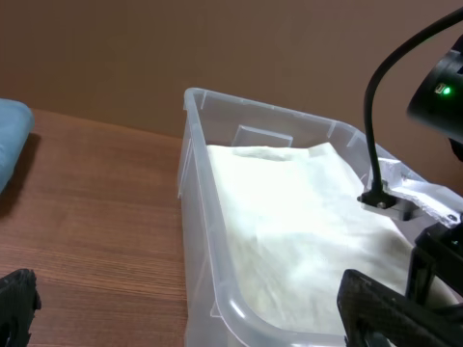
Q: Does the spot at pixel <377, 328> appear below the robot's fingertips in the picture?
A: yes
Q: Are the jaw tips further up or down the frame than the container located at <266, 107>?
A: down
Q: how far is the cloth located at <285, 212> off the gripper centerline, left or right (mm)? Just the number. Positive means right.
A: 110
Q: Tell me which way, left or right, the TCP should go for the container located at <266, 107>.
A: right
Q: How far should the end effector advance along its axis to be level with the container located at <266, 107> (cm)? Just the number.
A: 38.9
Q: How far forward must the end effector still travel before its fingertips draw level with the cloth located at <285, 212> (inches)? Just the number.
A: 9.4
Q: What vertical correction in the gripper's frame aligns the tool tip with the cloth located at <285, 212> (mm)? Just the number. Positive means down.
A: 129
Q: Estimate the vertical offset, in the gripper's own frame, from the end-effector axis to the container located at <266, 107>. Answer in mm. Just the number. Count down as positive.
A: 43
